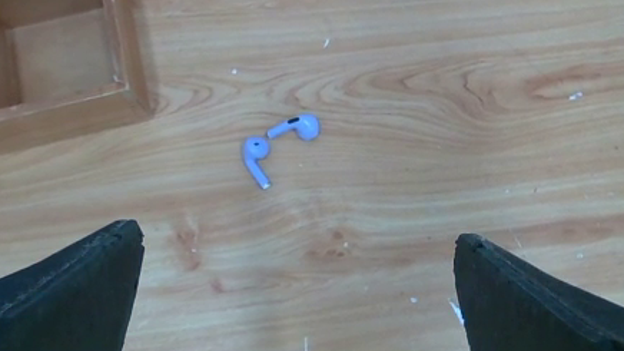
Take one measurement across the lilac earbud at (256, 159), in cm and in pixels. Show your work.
True size ≈ 2.8 cm
Edge pixels: (256, 136), (256, 181)
Size in the image = 181 - 136 = 45 px
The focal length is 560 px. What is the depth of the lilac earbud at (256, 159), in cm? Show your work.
Distance = focal length × true size / size in the image = 560 × 2.8 / 45 = 34.8 cm
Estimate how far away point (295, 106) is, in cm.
36.3
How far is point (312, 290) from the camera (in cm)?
33.2
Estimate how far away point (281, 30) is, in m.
0.378
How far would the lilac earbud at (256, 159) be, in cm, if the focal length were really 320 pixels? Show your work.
Distance = focal length × true size / size in the image = 320 × 2.8 / 45 = 19.9 cm
